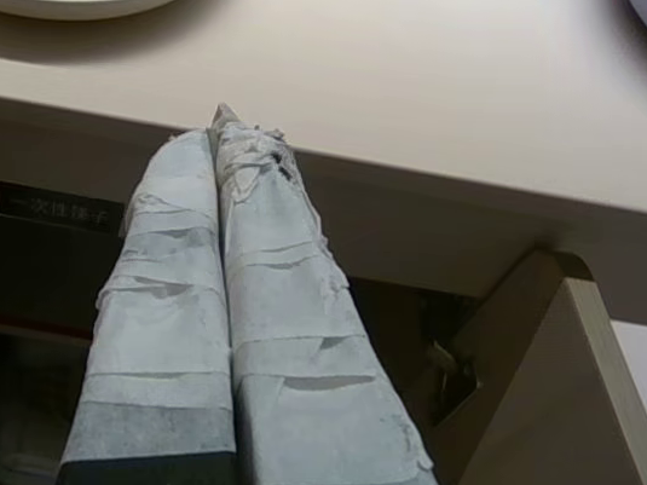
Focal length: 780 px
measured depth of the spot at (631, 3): 46.5 centimeters
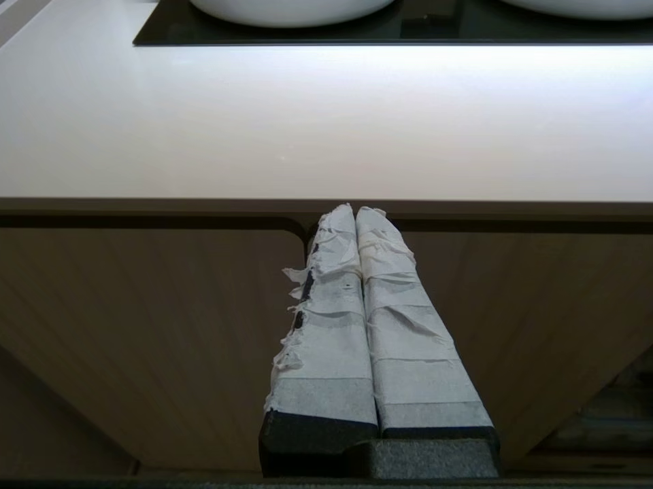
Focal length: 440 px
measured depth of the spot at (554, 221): 40.3 centimeters
